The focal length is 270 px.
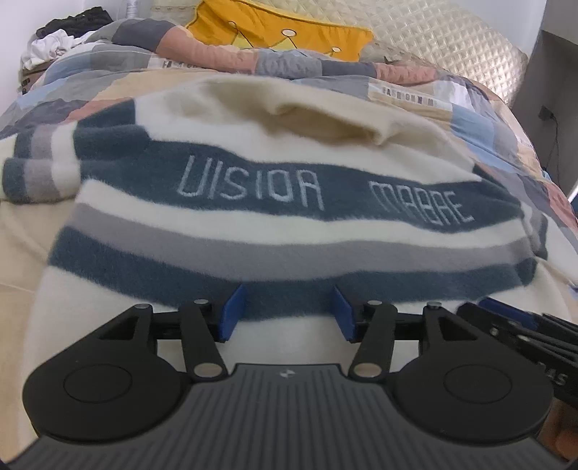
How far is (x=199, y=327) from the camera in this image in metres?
0.081

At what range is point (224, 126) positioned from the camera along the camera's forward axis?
1.011 feet

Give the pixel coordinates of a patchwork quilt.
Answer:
[469,119]

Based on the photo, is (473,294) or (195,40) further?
(195,40)

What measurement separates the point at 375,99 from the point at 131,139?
0.547 metres

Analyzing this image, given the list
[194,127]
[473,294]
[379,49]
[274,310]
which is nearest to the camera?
[274,310]

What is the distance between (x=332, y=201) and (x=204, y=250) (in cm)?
12.4

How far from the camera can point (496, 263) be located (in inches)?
8.50

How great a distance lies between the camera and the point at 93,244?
0.148 metres

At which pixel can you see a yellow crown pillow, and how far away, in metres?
(289,32), 0.732 metres

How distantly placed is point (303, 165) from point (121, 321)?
0.237 meters

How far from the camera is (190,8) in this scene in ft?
2.474

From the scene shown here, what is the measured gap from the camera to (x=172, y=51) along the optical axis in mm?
485

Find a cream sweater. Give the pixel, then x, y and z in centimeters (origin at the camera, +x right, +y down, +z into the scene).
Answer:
(274, 231), at (-1.1, 0.4, 19.5)

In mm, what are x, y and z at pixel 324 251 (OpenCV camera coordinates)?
(24, 18, 188)

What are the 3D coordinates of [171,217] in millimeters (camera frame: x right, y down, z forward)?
(-86, -6, 187)

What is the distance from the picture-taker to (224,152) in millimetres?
265

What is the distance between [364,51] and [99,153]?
104.0cm

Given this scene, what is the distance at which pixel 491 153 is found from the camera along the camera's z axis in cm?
57.3

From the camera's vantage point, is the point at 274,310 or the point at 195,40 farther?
the point at 195,40
